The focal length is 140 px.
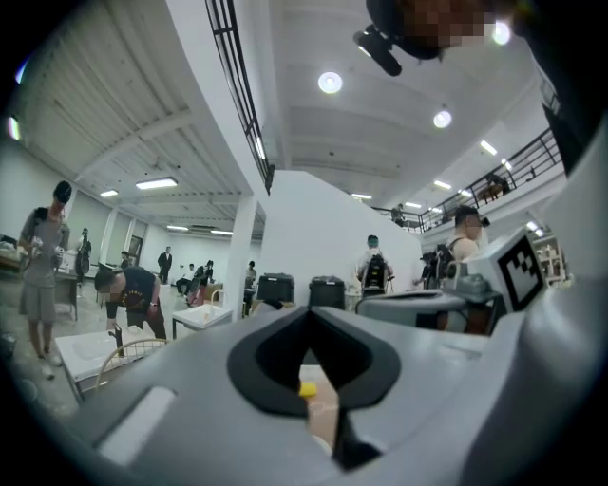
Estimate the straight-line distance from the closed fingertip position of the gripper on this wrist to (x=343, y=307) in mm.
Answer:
2369

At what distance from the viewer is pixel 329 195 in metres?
3.462

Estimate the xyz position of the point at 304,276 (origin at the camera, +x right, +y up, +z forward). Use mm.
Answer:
(1, -827, 2891)

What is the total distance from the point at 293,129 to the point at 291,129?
2.92 inches

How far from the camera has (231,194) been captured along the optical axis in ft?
9.257

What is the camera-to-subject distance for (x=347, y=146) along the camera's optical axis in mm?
5243

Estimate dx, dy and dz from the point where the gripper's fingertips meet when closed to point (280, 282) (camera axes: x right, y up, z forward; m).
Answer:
(-0.376, -0.654, 2.027)

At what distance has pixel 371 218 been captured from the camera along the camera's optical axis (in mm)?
3374

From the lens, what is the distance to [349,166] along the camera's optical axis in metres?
6.327

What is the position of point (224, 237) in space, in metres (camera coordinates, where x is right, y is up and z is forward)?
(-3.026, -0.033, 5.007)

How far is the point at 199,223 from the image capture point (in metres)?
4.331

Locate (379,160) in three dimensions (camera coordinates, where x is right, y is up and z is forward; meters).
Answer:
(3.442, 3.498, 5.660)

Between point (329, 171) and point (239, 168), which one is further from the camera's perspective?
point (329, 171)

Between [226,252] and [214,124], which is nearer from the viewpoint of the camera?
[214,124]

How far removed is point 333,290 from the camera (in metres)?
2.177

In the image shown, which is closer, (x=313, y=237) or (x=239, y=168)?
(x=239, y=168)

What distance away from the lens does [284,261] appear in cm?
295.1

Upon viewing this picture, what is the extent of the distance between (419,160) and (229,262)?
8.118 m

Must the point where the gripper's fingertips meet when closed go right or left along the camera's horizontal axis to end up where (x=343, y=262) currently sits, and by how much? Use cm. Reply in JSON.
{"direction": "right", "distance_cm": 84.4}

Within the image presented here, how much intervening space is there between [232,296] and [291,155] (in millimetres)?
6218

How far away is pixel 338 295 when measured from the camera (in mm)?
2164

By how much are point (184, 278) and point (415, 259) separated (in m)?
7.563

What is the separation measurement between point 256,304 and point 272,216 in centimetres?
197.7

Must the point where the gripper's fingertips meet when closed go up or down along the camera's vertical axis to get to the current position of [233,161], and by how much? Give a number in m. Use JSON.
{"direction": "up", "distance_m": 0.998}

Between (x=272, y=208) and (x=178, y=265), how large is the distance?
15.799ft

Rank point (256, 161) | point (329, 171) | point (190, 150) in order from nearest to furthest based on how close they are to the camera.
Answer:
point (190, 150), point (256, 161), point (329, 171)

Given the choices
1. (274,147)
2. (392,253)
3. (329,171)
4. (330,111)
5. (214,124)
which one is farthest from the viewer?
(329,171)
